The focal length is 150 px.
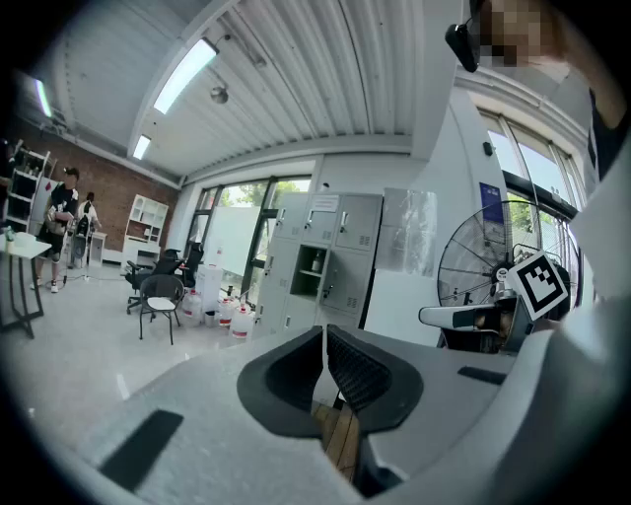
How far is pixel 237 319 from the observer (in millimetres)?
1584

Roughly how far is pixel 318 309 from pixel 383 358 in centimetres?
107.9

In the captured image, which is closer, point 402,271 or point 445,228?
point 402,271

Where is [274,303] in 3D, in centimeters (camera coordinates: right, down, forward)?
(-39.0, 43.2, 120.8)

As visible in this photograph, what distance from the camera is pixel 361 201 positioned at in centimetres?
109.5

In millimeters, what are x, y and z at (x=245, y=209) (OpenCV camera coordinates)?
(-1476, -850, 2683)

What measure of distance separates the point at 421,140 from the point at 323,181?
1205 mm

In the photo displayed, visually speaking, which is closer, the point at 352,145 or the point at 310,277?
the point at 310,277

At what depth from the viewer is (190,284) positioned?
2.02 metres

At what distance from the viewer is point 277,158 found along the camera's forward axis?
2057 mm

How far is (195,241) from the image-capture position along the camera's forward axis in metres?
3.16

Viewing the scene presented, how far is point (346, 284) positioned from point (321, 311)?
27.3 centimetres

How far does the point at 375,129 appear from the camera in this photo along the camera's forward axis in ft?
4.71

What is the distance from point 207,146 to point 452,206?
150.00 inches

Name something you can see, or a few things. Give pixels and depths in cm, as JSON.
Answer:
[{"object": "small pale bottle", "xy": [315, 263], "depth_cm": 126.3}]

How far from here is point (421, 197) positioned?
100.5 centimetres

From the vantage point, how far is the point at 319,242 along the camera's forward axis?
1.16 meters

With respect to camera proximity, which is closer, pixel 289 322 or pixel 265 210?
pixel 289 322
